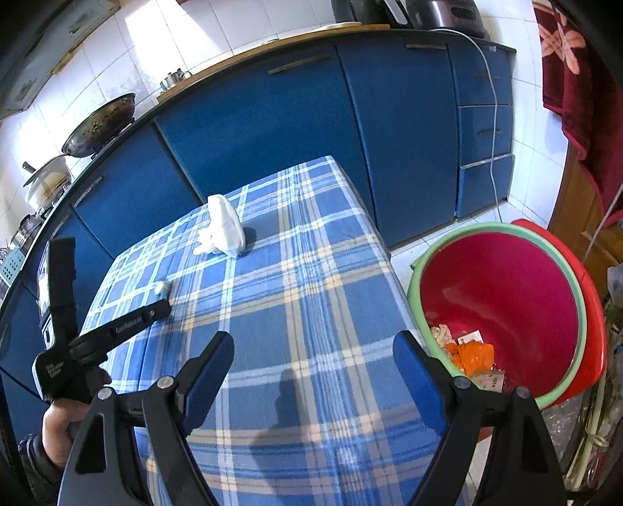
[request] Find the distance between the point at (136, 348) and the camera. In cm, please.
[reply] about 21.6 cm
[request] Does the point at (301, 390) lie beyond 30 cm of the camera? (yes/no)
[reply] no
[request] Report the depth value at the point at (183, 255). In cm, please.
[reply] about 30.9 cm
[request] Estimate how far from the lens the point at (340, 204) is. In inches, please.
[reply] about 10.3 in
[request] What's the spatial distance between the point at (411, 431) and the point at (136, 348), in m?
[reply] about 0.289 m
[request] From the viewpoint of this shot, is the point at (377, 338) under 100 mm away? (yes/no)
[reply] no
